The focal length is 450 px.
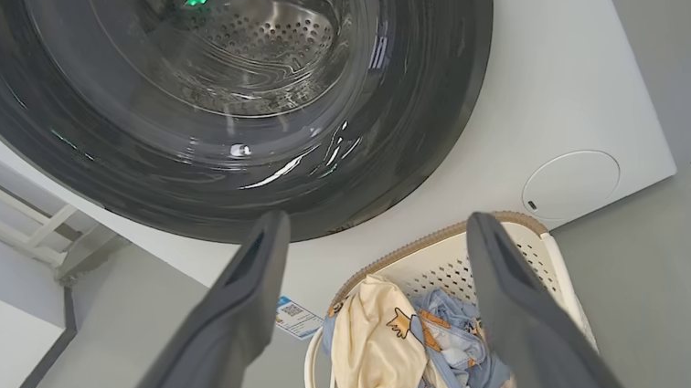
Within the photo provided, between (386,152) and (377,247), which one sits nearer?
(386,152)

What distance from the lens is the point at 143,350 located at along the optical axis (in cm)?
108.3

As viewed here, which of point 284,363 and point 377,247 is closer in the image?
point 377,247

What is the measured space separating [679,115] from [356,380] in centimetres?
48.3

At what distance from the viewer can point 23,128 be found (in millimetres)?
412

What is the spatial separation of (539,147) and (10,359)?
5.386ft

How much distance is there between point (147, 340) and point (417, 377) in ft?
2.810

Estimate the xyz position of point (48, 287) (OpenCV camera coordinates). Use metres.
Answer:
(-0.984, 0.309, 1.550)

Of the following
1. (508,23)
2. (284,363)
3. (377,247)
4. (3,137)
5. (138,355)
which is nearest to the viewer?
(508,23)

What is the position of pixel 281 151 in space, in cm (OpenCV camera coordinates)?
(-6.3, -4.3, 45.0)

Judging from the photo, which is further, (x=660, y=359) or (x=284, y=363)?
(x=284, y=363)

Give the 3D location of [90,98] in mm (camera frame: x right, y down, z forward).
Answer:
(-235, -89, 416)

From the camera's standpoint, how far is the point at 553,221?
1.664 feet

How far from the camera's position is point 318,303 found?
627 mm

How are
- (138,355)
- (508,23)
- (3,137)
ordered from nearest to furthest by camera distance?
(508,23) < (3,137) < (138,355)

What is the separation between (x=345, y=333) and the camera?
0.473 metres

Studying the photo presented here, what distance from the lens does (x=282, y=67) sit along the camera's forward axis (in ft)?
1.372

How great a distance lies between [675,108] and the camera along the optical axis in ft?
1.723

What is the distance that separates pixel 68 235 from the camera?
1694mm

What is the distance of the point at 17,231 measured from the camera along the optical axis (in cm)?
158.4

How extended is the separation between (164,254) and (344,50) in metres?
0.343

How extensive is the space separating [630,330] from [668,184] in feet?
0.560

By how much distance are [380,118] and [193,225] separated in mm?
234
